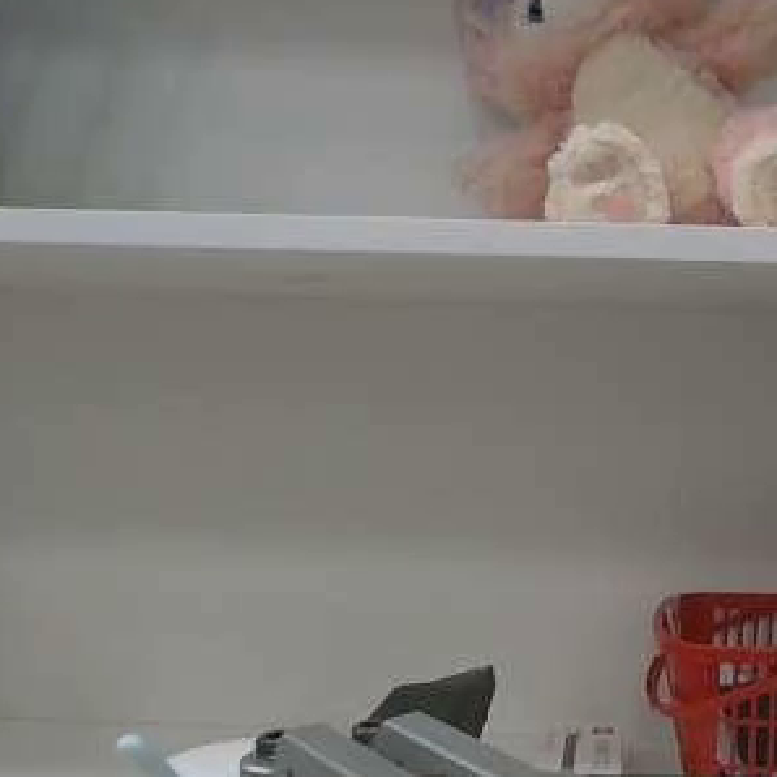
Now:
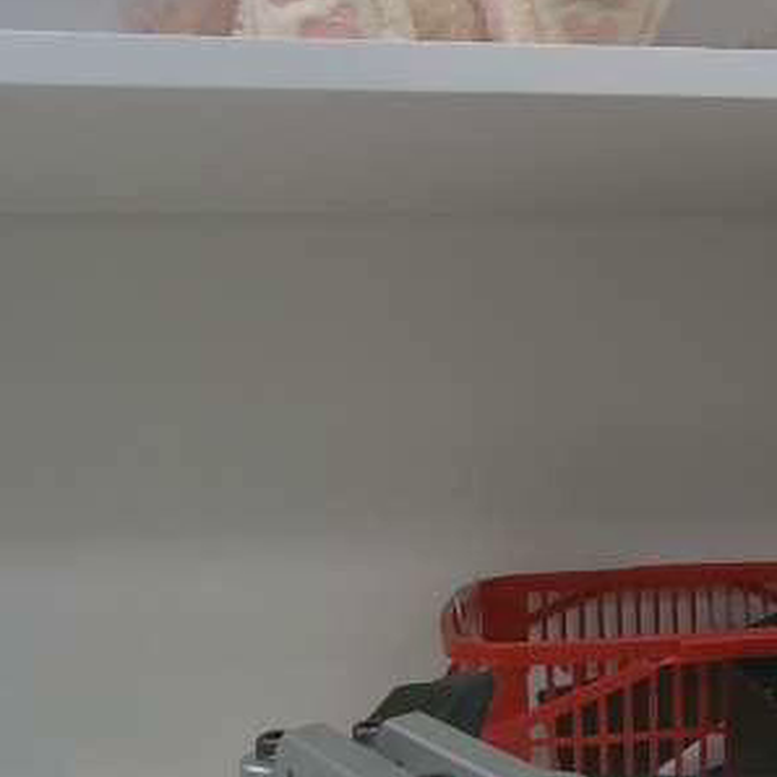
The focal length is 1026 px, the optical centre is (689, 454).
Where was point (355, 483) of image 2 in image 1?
[587, 511]
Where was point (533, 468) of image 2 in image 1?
[723, 508]
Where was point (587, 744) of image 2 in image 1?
[760, 726]
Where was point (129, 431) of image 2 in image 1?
[425, 462]
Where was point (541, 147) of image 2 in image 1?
[752, 282]
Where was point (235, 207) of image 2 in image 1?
[516, 300]
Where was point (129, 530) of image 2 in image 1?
[420, 536]
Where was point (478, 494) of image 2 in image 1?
[679, 526]
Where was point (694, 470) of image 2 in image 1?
out of view
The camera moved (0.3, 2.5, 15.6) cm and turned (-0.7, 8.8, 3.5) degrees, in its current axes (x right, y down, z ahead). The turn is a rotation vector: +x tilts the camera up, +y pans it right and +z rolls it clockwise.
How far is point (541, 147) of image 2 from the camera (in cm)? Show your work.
In image 1: (752, 282)
Lens distortion: small
Without the rotation = (752, 282) rotated by (0.7, -8.8, -3.5) degrees = (583, 270)
Parallax in y = 270 - 147 = 123 px
Pixels from centre = 270 - 454 = -184 px
Depth = (focal length * move down - pixels from centre * move ahead) / parallax = (1026 * 2.5 - (-184) * 15.6) / 123 = (2565 - (-2870.4)) / 123 = 5435.4 / 123 = 44.2 cm
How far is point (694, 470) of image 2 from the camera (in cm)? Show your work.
In image 1: out of view, so can't triangulate
Depth by eye ~ 62.0 cm
